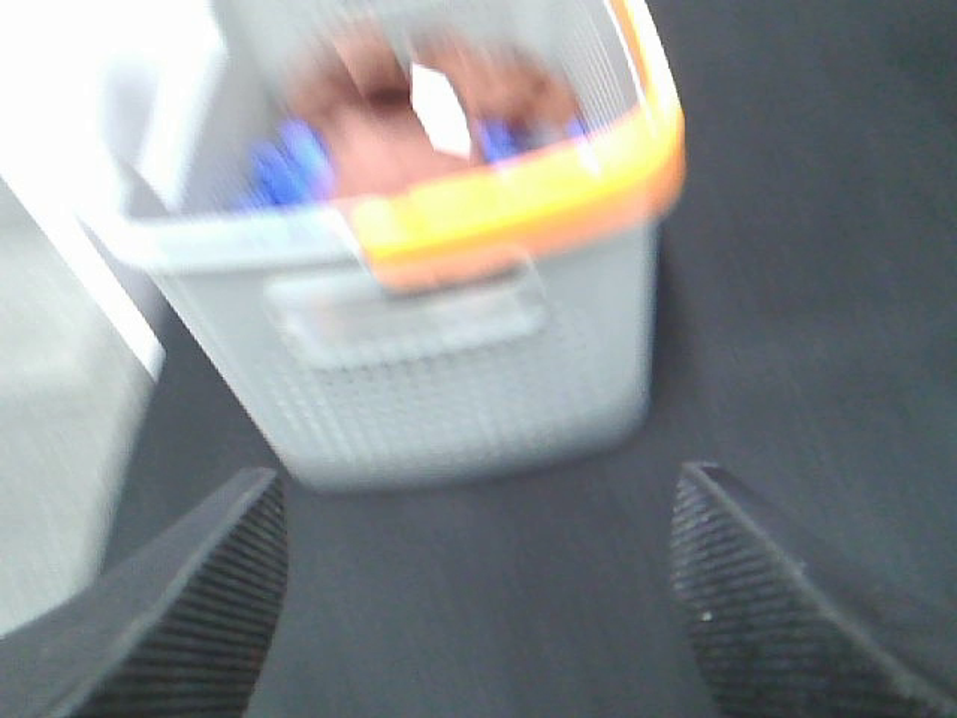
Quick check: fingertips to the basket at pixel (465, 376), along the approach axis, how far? 242 mm.
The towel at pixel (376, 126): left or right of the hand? Left.
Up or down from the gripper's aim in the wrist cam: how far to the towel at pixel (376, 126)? Up 20 mm.
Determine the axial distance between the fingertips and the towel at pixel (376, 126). 432 mm.
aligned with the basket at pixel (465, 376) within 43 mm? No.
